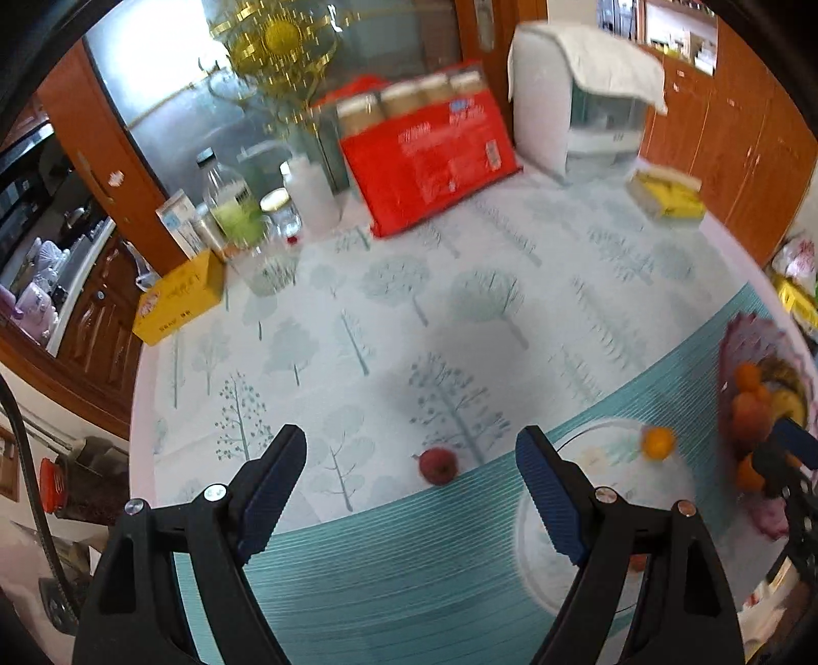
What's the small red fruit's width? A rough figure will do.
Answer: 3 cm
